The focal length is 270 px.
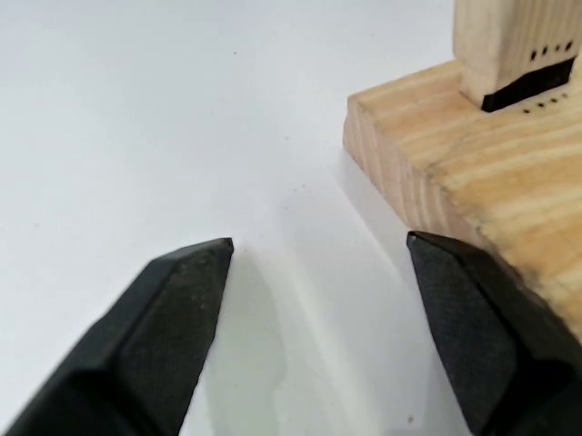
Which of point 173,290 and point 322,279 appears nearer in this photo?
point 173,290

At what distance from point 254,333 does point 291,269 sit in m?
0.026

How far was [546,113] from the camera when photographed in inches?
3.96

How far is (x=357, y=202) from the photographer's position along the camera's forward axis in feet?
0.384

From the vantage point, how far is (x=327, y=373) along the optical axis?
8.4cm

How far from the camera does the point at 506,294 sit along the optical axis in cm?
5.8

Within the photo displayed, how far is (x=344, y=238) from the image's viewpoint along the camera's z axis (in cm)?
10.7

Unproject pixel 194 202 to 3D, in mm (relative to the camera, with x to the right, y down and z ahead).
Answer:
(-48, -13, 118)

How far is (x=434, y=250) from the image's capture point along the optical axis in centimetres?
7.8

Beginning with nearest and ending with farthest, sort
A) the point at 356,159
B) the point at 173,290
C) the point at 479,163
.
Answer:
the point at 173,290 < the point at 479,163 < the point at 356,159

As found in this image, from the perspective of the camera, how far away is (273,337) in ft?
0.295

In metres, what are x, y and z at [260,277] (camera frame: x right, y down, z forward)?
(-0.016, 0.017, 0.101)

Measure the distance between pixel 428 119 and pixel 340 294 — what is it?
0.244 ft

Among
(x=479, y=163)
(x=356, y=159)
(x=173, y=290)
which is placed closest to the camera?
(x=173, y=290)

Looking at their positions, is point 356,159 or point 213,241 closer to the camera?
point 213,241

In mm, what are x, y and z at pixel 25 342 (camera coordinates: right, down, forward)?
(-94, 37, 91)

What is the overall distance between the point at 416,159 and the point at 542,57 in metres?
0.056

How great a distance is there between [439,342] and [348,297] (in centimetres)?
3.1

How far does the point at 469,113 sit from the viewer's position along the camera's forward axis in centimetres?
10.5

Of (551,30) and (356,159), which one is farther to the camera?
(356,159)

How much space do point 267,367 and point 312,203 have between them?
6.5 centimetres

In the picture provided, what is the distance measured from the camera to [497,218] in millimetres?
80

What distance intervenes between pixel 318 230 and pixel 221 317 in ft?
0.158
